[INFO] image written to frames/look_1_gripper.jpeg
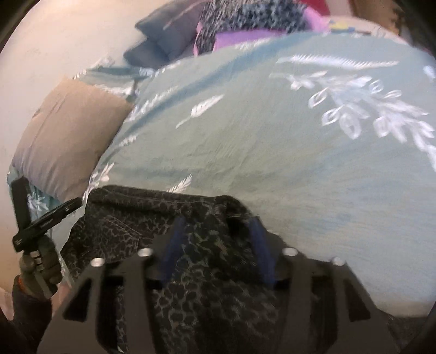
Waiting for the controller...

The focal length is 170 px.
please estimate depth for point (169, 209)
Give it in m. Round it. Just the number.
0.17
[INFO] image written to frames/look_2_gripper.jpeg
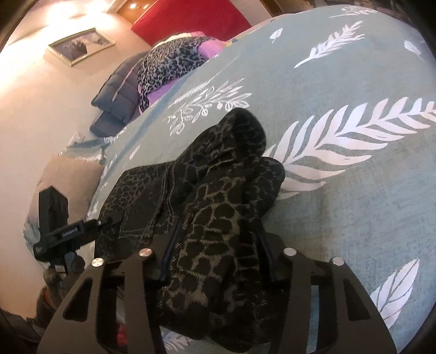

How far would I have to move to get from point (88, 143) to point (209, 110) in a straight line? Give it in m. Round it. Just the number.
1.04
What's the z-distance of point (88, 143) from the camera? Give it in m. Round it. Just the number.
0.90
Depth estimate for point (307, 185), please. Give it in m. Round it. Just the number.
0.13
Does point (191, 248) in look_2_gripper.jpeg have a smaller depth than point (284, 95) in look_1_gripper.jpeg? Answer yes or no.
yes
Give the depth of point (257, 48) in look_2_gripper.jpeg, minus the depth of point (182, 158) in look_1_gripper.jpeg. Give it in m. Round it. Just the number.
0.12
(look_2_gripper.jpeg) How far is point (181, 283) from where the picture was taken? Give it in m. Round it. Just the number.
0.07
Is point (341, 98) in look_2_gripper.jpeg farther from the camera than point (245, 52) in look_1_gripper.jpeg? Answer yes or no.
no
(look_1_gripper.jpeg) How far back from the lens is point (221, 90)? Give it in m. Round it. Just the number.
0.32
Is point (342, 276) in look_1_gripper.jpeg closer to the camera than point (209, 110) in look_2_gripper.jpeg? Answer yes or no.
yes
